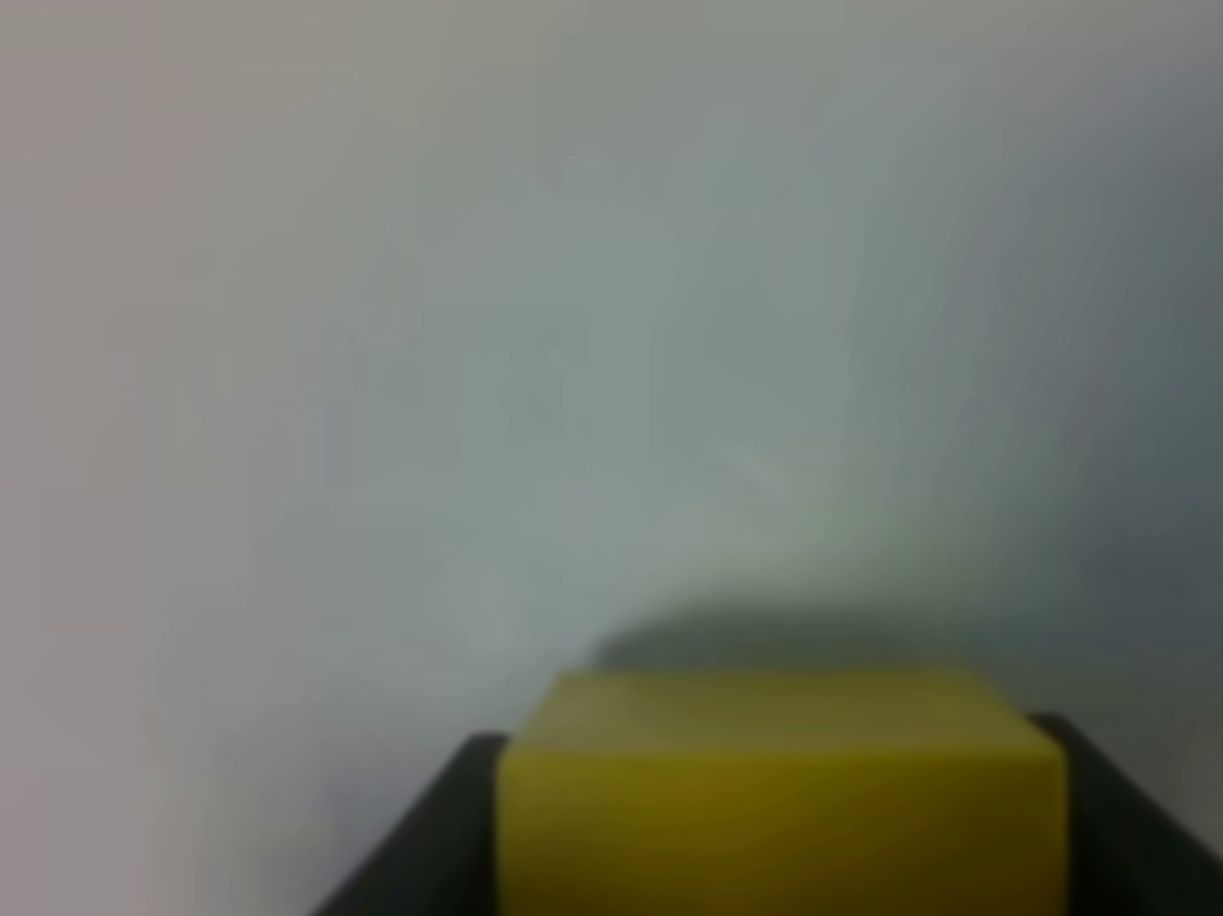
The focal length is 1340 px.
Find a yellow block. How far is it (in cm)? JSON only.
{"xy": [740, 828], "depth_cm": 9.1}
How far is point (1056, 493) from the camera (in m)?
0.135
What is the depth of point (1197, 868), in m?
0.096
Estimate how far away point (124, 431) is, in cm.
15.2
